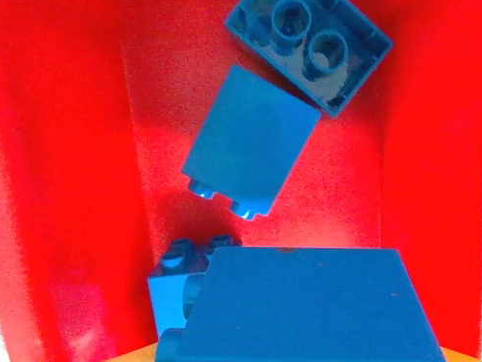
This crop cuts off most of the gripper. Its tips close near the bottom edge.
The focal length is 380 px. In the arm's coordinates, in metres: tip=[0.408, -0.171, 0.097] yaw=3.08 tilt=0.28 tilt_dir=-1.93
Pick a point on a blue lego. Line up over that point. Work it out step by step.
Blue lego: at (303, 351)
Where the gripper would land: (278, 264)
Offset right in the image ≈ -0.001 m
Offset up in the image ≈ 0.021 m (measured in the arm's xy plane; from this camera angle, the point appears below the landing spot)
Image right, in the arm's axes = (cos(yaw), sin(yaw)) = (cos(3.08), sin(3.08)) = (-0.998, 0.062)
Image up, in the arm's axes = (-sin(yaw), cos(yaw)) = (-0.062, -0.998)
Move = offset right × image right + offset up × image up = -0.001 × (-0.998, 0.062) + 0.021 × (-0.062, -0.998) = (0.000, -0.021) m
Target = tip + move = (0.408, -0.171) + (0.000, -0.021) = (0.408, -0.192) m
Distance to move = √(0.000² + (-0.021)²) = 0.021 m
Lined up already (within 0.02 m)? 0.021 ≥ 0.02, so no
